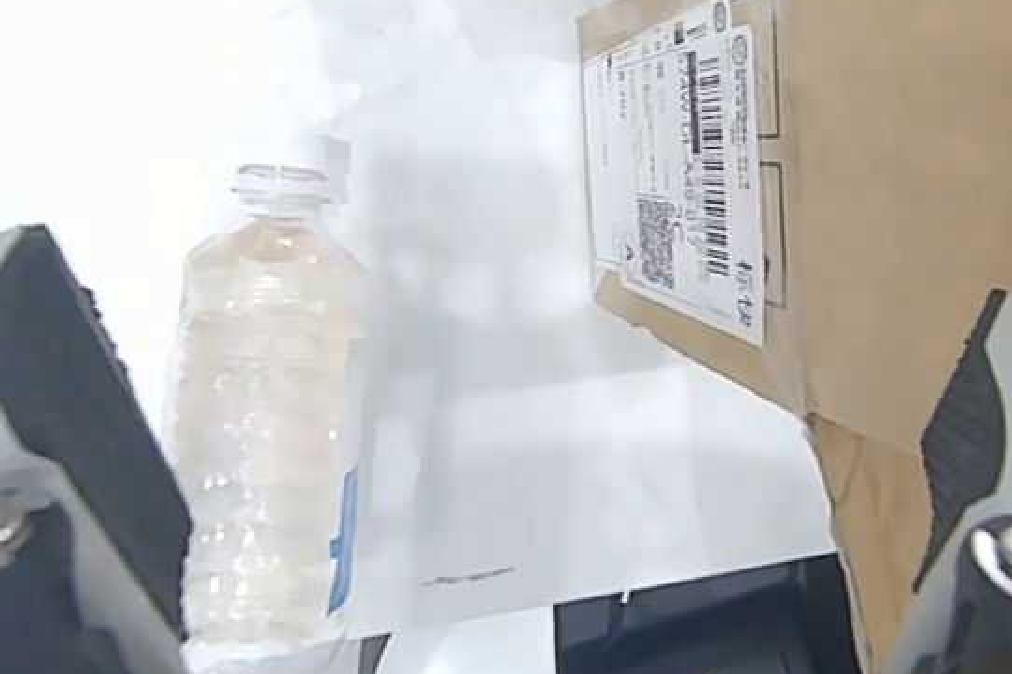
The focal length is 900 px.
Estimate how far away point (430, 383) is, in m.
0.388
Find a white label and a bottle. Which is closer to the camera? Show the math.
White label: pixel (671, 101), depth ≈ 25.2 cm
Bottle: pixel (264, 422), depth ≈ 33.3 cm
Comparison: 25.2 < 33.3
Closer to the camera: white label
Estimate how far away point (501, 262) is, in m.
0.392
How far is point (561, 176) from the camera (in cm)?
39.6
